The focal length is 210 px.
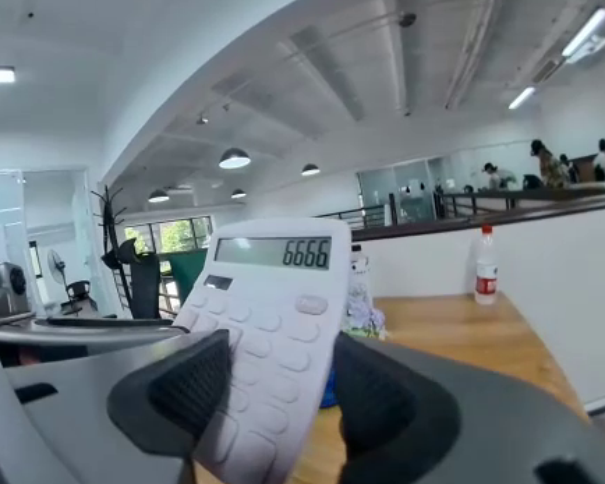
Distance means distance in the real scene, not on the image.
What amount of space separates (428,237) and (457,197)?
3.926 meters

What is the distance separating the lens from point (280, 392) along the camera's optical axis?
0.279 ft

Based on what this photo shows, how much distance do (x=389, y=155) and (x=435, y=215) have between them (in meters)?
1.916

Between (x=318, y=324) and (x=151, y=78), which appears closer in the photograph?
(x=318, y=324)

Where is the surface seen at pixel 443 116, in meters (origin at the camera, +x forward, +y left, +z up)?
(4.278, -3.599, 3.041)

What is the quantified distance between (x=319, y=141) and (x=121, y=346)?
6290mm

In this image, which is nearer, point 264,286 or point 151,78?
point 264,286

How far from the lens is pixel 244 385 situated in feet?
0.293

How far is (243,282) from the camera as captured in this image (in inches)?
4.47

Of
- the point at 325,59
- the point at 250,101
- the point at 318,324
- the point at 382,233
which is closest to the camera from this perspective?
the point at 318,324

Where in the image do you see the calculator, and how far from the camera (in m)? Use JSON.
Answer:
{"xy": [272, 332], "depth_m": 0.099}

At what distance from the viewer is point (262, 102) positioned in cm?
350.7

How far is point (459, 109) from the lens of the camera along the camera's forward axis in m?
4.062

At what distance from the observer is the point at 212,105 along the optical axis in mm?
2848

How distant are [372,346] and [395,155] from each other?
5.901 m

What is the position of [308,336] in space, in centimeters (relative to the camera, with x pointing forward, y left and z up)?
(9.5, -0.3, -4.5)

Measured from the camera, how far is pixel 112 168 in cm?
178.9

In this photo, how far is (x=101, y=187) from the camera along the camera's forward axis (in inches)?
79.46
